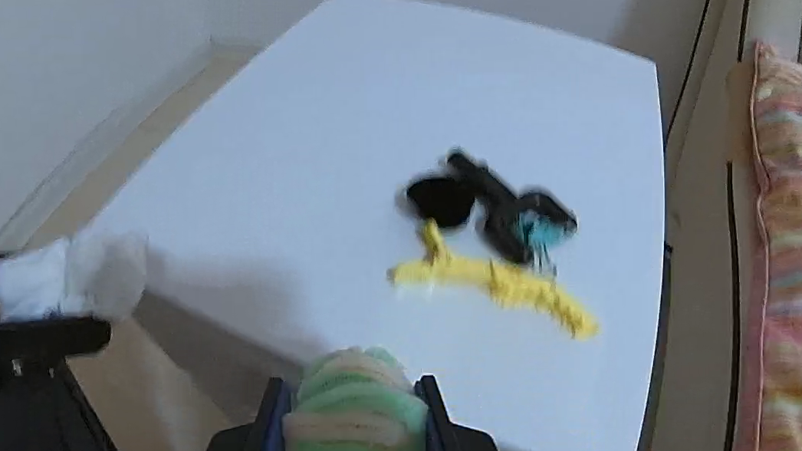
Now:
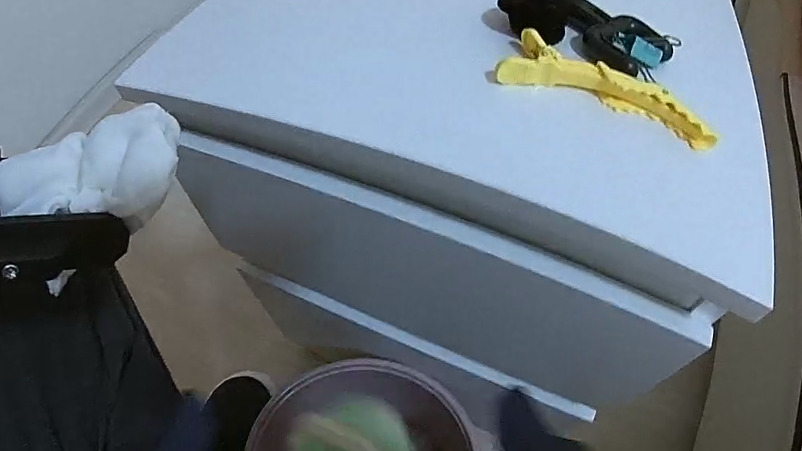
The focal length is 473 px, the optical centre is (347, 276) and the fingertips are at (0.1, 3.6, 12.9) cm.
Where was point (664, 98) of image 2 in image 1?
[549, 295]
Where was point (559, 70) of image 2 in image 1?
[452, 272]
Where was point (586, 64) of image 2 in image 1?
[480, 262]
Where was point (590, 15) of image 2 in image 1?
[496, 195]
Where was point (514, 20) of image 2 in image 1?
[423, 205]
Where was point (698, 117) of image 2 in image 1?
[581, 310]
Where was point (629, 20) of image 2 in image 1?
[536, 197]
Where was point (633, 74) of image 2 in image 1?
[529, 261]
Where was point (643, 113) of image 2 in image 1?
[530, 306]
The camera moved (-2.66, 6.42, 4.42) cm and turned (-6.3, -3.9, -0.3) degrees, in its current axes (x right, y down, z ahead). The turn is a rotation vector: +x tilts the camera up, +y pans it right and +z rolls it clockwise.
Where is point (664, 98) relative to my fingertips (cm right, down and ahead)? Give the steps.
Match in image 1: (549, 295)
Lens distortion: too large to triangulate
Estimated depth ≈ 16.3 cm
Right of the camera ≈ 13.9 cm
Down from the camera ≈ -7.8 cm
From the fingertips = (right, down, depth) - fingertips = (13.9, -7.8, 16.3) - (0.1, 3.6, 12.9) = (13.8, -11.4, 3.4) cm
Would the fingertips close on that exact spot? no
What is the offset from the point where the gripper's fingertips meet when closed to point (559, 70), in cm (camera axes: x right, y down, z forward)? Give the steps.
Match in image 1: (452, 272)
Lens distortion: too large to triangulate
Estimated depth ≈ 17.9 cm
Right of the camera ≈ 9.3 cm
Down from the camera ≈ -9.1 cm
From the fingertips = (right, down, depth) - fingertips = (9.3, -9.1, 17.9) - (0.1, 3.6, 12.9) = (9.2, -12.7, 5.0) cm
Would the fingertips close on that exact spot? no
